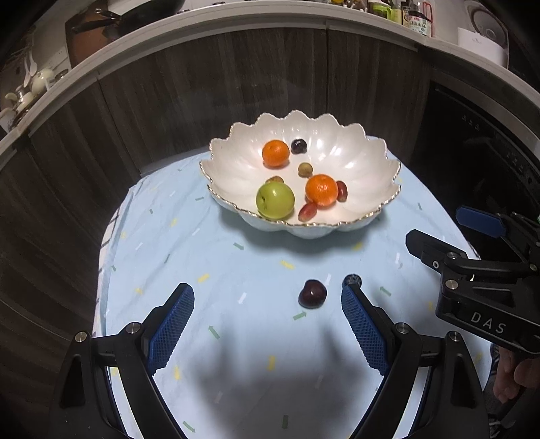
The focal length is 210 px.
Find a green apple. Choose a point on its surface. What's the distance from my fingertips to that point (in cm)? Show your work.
Where the fingertips would meet: at (266, 283), depth ≈ 13.1 cm
Green apple: at (274, 196), depth ≈ 24.2 cm
Forward = object depth - fingertip depth = 24.2 - 13.1 = 11.1 cm
Right of the fingertips ≈ 0.9 cm
Down from the fingertips ≈ -7.4 cm
Distance = sqrt(forward^2 + right^2 + down^2) = sqrt(11.1^2 + 0.9^2 + (-7.4)^2) = 13.4 cm
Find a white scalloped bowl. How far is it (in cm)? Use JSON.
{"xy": [340, 151], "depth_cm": 34.2}
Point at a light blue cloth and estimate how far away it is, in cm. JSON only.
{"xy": [274, 371], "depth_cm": 16.3}
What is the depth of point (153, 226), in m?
0.289
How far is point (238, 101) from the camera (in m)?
0.455
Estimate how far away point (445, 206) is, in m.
0.549
